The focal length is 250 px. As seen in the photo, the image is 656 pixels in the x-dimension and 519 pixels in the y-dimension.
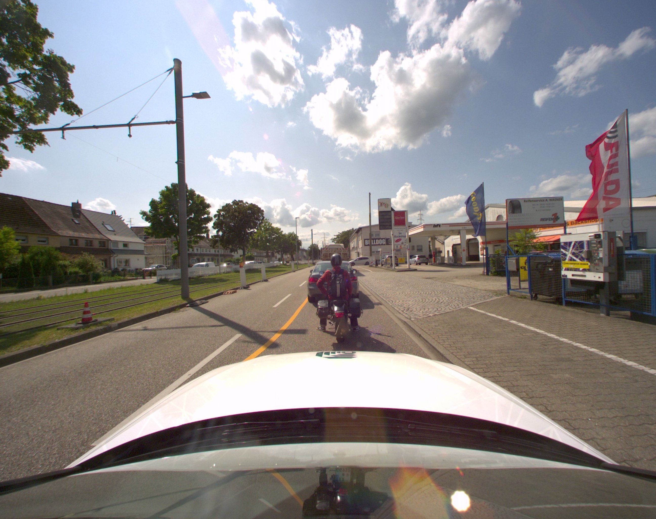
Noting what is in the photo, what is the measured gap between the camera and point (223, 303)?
31.2 feet

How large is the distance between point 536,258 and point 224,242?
3867cm

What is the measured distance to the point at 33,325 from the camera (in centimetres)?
704

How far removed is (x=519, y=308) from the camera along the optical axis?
20.1 ft

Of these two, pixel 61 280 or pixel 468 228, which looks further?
pixel 468 228

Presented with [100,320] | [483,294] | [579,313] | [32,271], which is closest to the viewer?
[579,313]

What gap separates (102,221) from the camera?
39012 millimetres

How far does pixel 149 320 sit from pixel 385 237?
45.8m

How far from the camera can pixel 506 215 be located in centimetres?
821

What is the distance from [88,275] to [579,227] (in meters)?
45.9

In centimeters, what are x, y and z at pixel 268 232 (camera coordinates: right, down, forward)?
(-1467, -583, 5593)

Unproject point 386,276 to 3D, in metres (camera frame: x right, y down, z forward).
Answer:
(3.92, 1.34, 17.91)

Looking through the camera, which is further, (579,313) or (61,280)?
(61,280)

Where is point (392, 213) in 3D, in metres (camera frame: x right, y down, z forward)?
(6.28, -4.57, 25.54)

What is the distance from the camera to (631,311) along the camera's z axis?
16.2 ft

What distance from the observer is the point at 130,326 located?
6630mm

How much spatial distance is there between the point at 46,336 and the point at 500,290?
13.3 meters

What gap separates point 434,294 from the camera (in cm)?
907

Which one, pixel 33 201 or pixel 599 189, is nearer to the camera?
pixel 599 189

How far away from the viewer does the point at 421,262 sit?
117ft

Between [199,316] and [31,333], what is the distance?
3613 mm

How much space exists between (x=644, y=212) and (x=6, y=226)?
197 ft

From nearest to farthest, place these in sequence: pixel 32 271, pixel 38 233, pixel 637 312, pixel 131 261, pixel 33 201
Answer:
pixel 637 312
pixel 32 271
pixel 38 233
pixel 33 201
pixel 131 261
